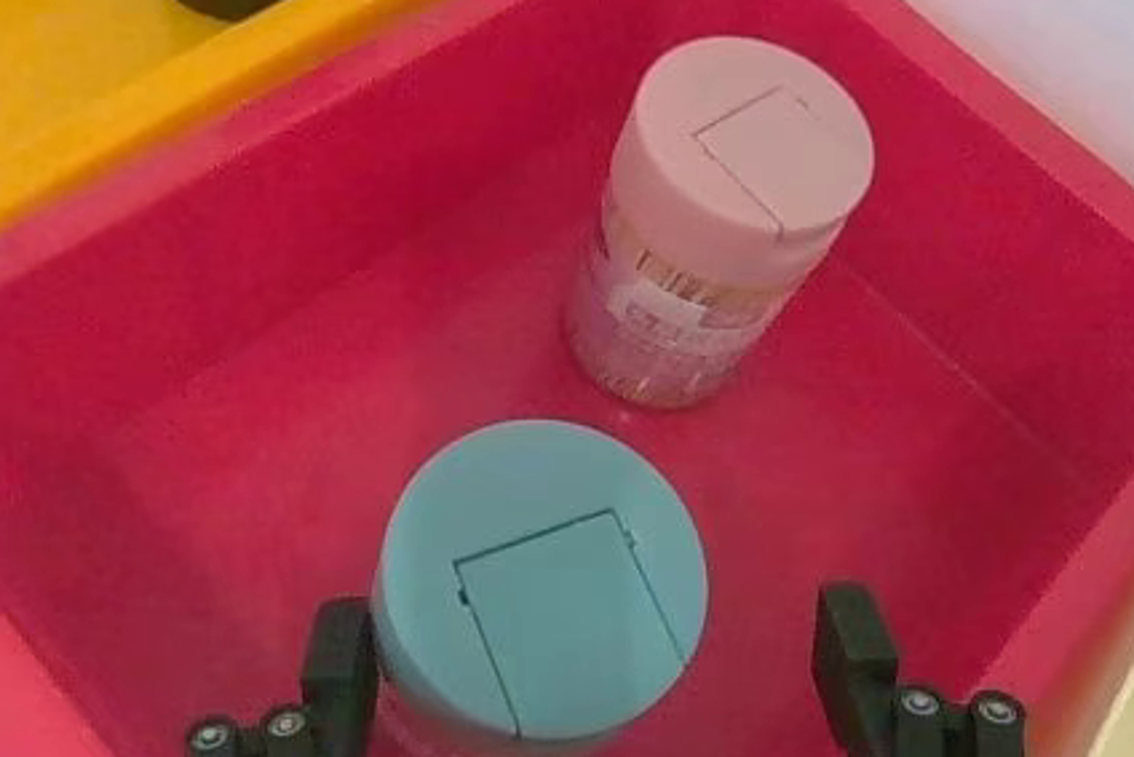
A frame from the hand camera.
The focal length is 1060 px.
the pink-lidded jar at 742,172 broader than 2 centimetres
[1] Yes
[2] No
1

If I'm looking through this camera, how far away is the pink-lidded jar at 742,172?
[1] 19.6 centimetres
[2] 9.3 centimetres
1

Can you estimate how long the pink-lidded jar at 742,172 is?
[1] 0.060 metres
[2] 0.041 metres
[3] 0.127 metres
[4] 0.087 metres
4

